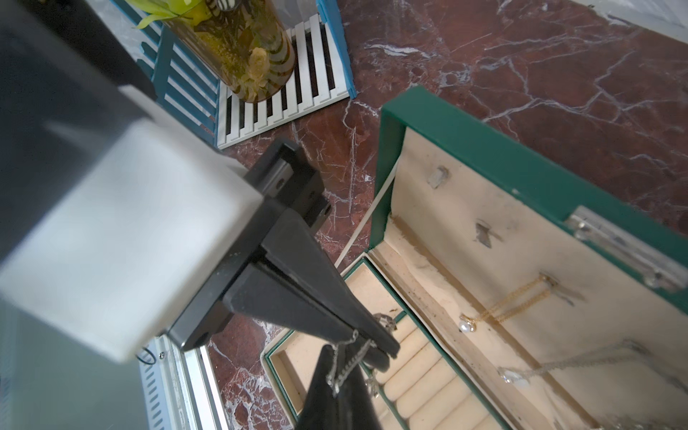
(1) From this vantage point, how far off is the raised lid near (484, 149)? Reply in plain English.
Solution: Measured from the camera, the raised lid near (484, 149) is 11.4 cm away.
(2) Please tell me the depth of the spot at pixel (622, 286) as seen from the camera. Reply in plain English.
Solution: From where the picture was taken, the spot at pixel (622, 286) is about 10.3 cm away.
(3) How far away does the spot at pixel (496, 397) sit from the point where this was shot? Reply in plain English.
Solution: The spot at pixel (496, 397) appears at a camera distance of 19.9 cm.
(4) Need the closer of the spot at pixel (419, 251) and the spot at pixel (466, 225) to the camera. Reply in plain English.
Solution: For the spot at pixel (419, 251) versus the spot at pixel (466, 225), closer to the camera is the spot at pixel (466, 225).
(5) How far is the spot at pixel (465, 51) from where the picture was taken? Reply in plain English.
Solution: The spot at pixel (465, 51) has a depth from the camera of 36.9 cm.
(6) Kindly provide the distance between the spot at pixel (465, 51) and the raised lid near (484, 149). Reply in plain English.
Solution: The real-world distance between the spot at pixel (465, 51) and the raised lid near (484, 149) is approximately 35.1 cm.
